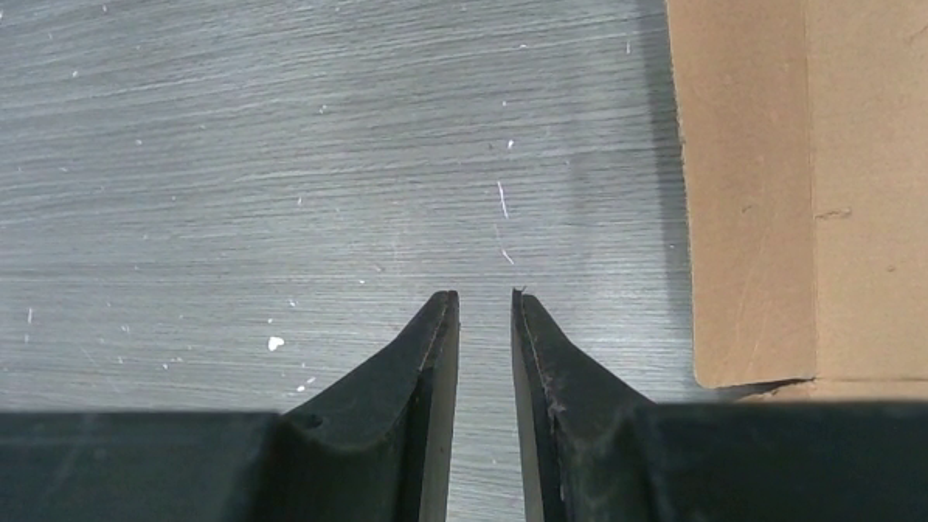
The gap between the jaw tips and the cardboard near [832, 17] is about 7 inches.
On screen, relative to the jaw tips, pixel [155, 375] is lower.
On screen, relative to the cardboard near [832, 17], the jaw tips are lower.
